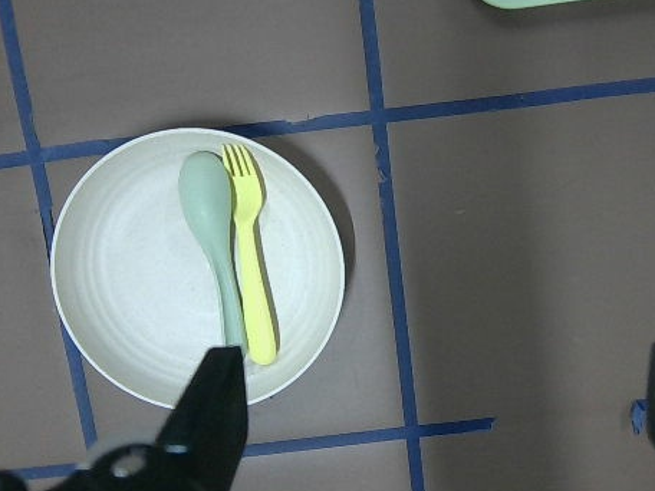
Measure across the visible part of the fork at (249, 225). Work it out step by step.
True span ≈ 15.5 cm
Opposite edges: (239, 145), (267, 364)
Span in the image = √((267 - 239)² + (364 - 145)²) = 221 px
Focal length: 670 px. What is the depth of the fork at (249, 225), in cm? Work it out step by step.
Distance = focal length · true span / span in the image = 670 · 15.5 / 221 = 47.0 cm
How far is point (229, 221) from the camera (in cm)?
45.7
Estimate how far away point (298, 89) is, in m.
0.462
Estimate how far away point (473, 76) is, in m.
0.461
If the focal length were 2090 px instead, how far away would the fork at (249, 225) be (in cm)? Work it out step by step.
Distance = focal length · true span / span in the image = 2090 · 15.5 / 221 = 146.6 cm
